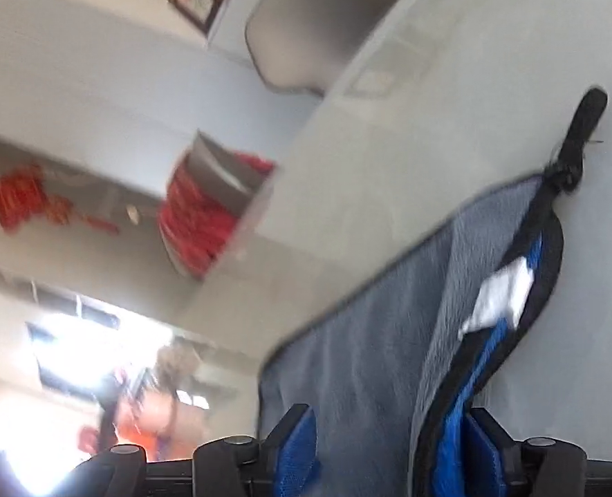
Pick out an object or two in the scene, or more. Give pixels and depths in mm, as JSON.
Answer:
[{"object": "white label", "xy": [495, 301], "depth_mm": 141}]

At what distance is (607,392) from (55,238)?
11.621 ft

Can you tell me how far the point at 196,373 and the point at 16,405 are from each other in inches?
176.49

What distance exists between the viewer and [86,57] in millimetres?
1496

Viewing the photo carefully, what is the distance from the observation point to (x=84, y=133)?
178.3cm

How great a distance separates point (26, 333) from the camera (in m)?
3.375

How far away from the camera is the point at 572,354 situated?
14.1 cm

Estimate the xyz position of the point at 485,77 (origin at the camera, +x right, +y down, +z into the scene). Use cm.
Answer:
(9.2, -9.3, 25.5)

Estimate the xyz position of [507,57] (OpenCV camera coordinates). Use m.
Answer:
(0.100, -0.101, 0.241)

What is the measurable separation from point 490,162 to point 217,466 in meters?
0.187

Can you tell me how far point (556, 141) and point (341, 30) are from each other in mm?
1018

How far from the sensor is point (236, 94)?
1567 mm

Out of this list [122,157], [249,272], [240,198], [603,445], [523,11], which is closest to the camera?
[603,445]

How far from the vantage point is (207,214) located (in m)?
1.379

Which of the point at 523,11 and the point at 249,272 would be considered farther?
the point at 249,272

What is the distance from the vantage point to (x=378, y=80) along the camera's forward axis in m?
0.426

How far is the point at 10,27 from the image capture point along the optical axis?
1.401 metres

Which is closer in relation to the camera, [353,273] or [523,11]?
[523,11]
